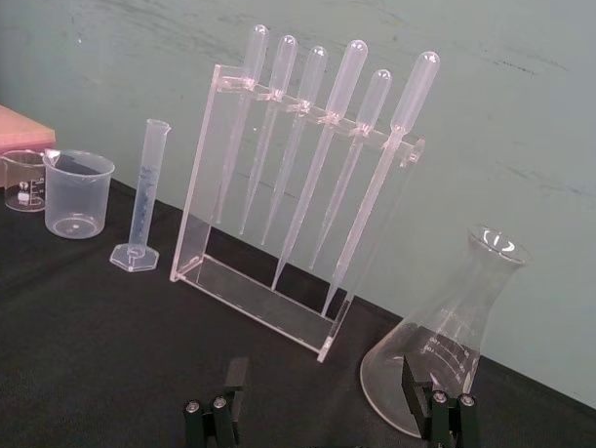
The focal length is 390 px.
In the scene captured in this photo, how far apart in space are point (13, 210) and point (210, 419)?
1.118 ft

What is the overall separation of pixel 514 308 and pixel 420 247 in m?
0.179

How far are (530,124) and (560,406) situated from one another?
0.367m

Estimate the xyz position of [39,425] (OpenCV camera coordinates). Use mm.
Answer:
(-143, 112, 211)

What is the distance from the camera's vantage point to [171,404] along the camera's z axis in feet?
0.802

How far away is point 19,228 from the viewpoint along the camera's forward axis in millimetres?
350

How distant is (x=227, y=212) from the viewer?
76.8cm

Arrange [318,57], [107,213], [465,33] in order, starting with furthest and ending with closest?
[465,33] > [107,213] > [318,57]

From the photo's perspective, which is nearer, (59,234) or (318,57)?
(318,57)

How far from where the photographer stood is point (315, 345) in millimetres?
330

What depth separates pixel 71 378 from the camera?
24.0 centimetres

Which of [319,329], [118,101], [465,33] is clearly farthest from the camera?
[118,101]

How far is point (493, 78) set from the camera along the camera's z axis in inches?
20.99

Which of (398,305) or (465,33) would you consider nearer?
(465,33)

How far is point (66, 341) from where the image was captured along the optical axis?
262 mm

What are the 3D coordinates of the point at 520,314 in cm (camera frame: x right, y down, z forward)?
(36.3, 14.8, 61.2)

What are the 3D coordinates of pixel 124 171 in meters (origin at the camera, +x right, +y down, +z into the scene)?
(-0.371, -0.112, 0.827)

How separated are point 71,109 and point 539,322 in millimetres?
984

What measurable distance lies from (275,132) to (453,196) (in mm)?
315

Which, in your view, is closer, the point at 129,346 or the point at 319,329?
the point at 129,346

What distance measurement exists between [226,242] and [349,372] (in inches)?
7.85

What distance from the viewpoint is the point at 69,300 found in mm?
295

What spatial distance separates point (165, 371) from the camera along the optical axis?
0.871ft
